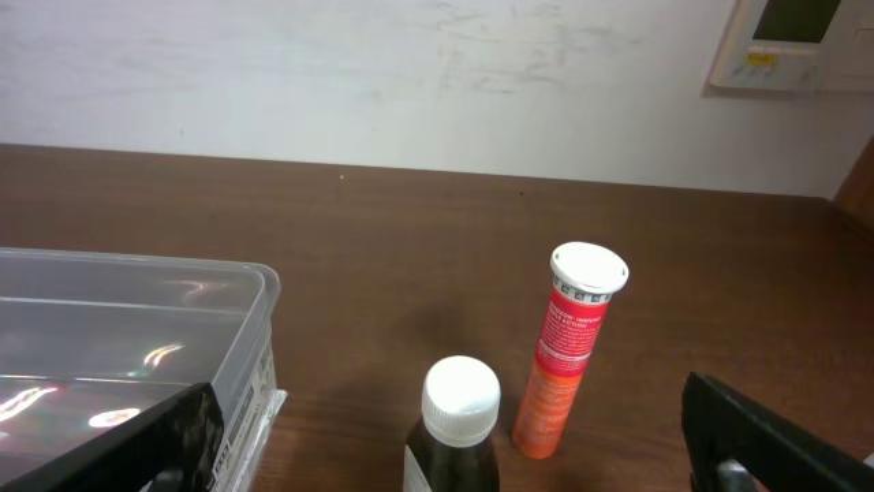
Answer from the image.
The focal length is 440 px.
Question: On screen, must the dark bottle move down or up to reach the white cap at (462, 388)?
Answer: Up.

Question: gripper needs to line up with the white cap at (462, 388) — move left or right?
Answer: Right.

